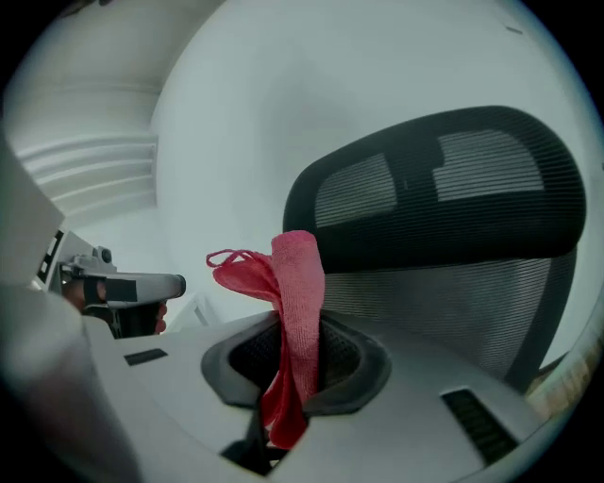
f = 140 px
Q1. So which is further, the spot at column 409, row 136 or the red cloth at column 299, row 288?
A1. The spot at column 409, row 136

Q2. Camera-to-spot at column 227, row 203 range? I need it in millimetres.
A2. 458 millimeters

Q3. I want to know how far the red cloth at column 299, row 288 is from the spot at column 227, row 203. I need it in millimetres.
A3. 480 millimeters

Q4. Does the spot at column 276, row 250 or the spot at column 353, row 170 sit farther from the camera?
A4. The spot at column 353, row 170

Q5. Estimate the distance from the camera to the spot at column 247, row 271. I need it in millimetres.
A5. 112 millimeters

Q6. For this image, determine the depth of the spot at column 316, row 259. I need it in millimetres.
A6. 94 millimeters

